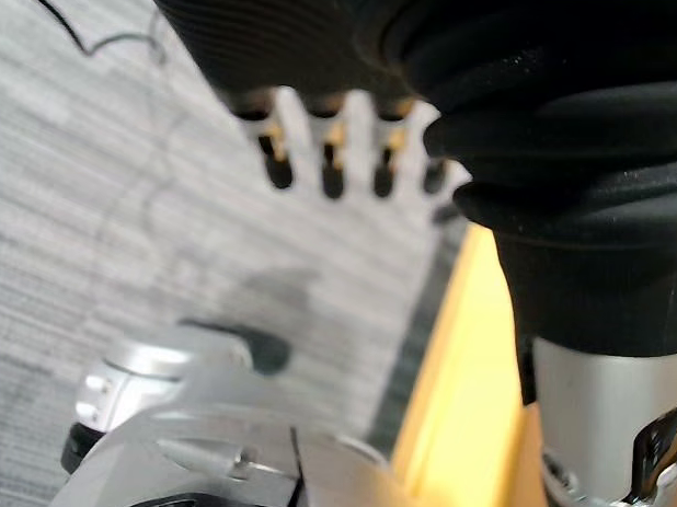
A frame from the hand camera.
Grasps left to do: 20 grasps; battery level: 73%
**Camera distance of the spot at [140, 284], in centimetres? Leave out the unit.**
48.7

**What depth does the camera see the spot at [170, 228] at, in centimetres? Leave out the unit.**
50.5

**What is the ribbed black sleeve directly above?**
In the view, it is above a smooth black section that leads to a silver cylindrical part.

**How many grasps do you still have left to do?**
20 grasps.

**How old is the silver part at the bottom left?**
I can't tell its age from the photo.

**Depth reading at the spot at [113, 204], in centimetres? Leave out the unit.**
47.7

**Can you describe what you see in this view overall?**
Black and silver mechanical parts fill much of the view, including a thick ribbed black sleeve and a dark piece with narrow finger-like tips. Behind them is a blurry grey streaked floor, with a bright yellow-orange surface towards the lower right.

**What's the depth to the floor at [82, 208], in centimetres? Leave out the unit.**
46.1

